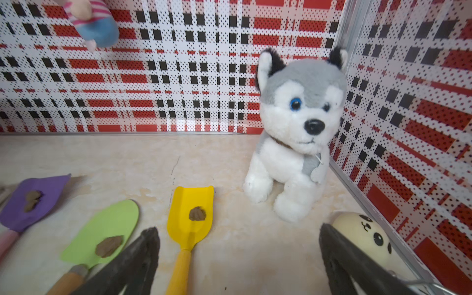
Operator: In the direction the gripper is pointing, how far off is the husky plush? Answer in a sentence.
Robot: Along the tool axis, the husky plush sits beyond the tool tip by 0.13m.
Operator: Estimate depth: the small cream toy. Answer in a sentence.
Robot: The small cream toy appears at a camera distance of 0.22m.
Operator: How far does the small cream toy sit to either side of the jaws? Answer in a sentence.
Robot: Lining my fingers up with the small cream toy takes a sideways move of 0.16m right.
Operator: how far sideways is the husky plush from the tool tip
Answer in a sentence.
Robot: The lateral offset of the husky plush from the gripper fingertips is 0.07m right.
